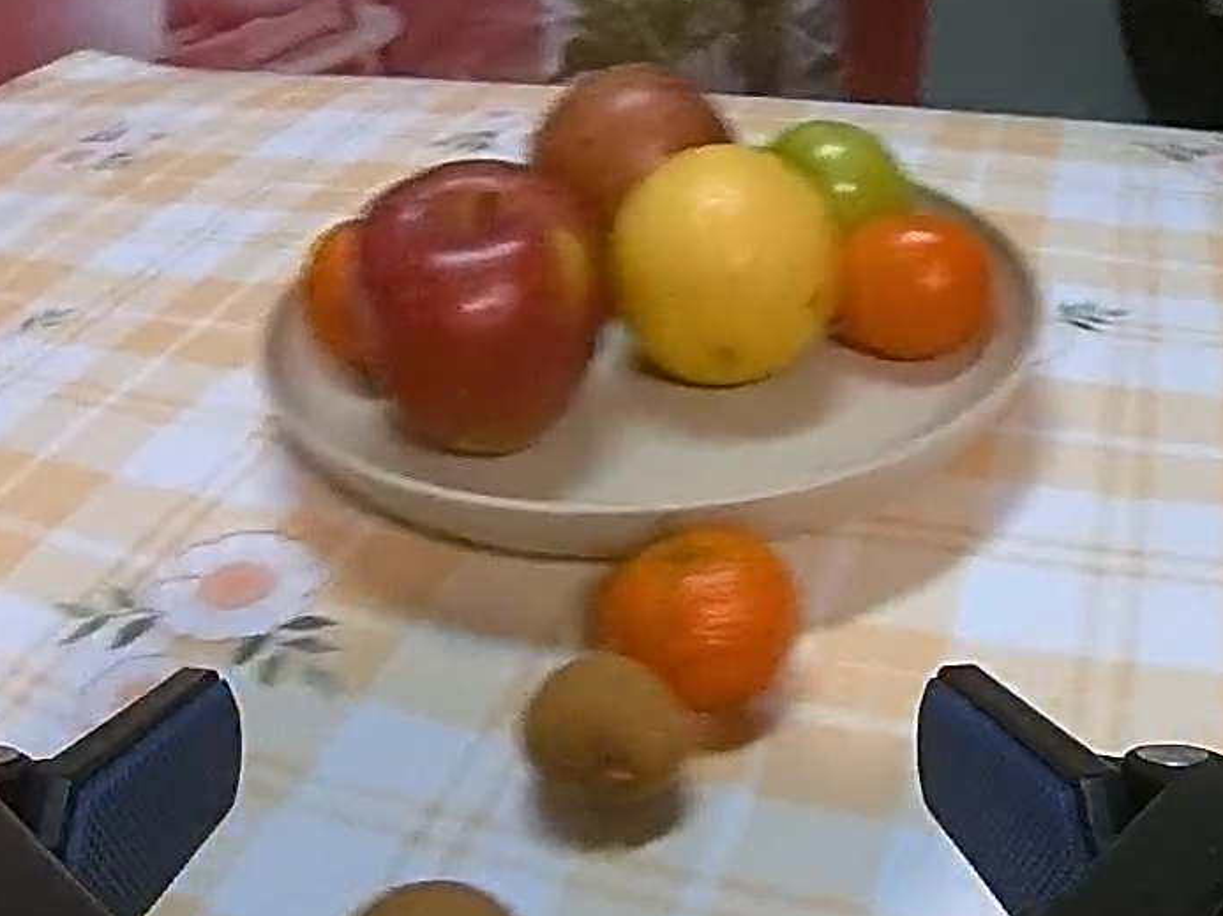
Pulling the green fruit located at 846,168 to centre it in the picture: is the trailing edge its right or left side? right
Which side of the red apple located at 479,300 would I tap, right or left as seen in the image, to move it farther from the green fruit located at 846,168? right
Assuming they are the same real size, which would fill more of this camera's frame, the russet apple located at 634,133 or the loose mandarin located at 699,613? the loose mandarin
